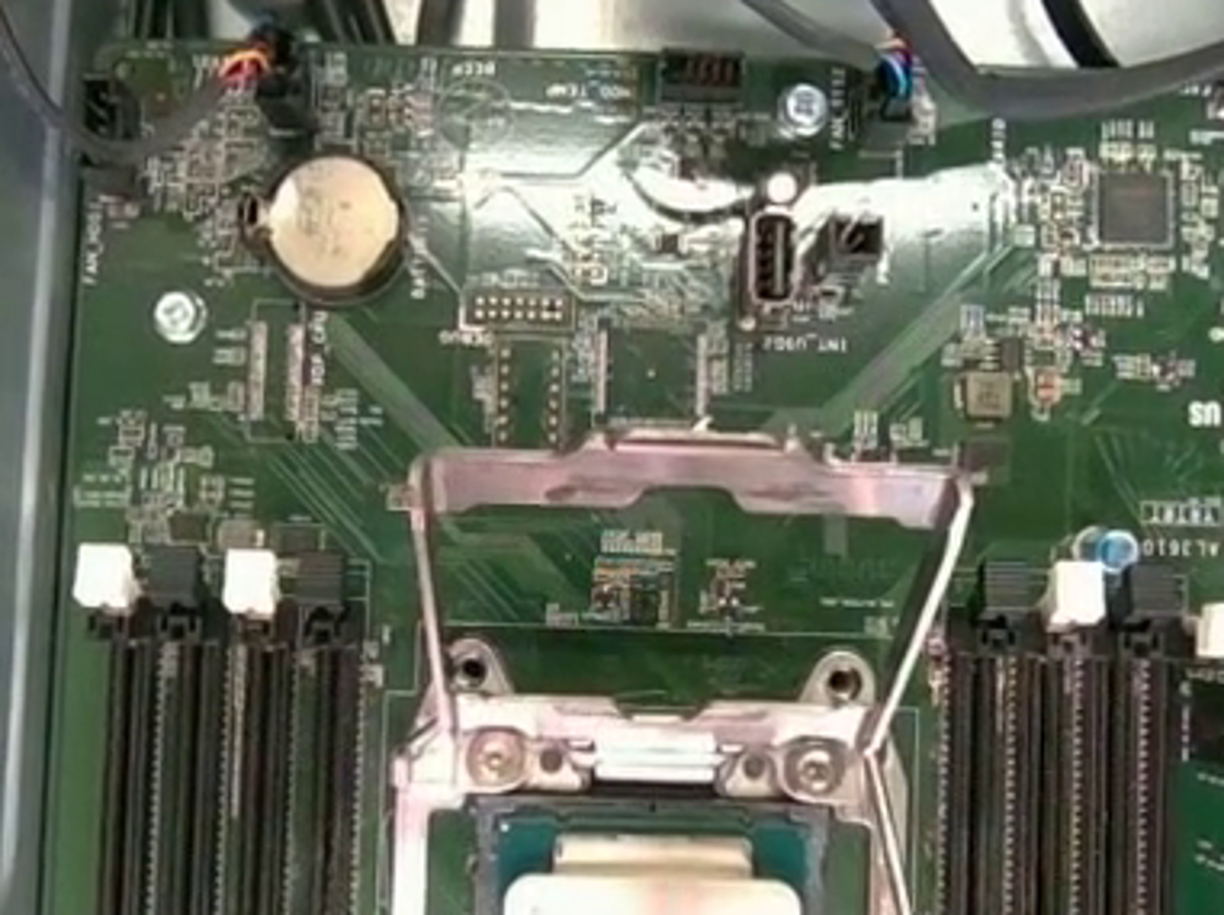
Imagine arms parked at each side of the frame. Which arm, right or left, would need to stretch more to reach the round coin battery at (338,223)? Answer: right
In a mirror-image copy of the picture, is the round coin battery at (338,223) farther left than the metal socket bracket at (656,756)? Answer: no
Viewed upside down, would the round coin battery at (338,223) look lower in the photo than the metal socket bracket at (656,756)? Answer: yes
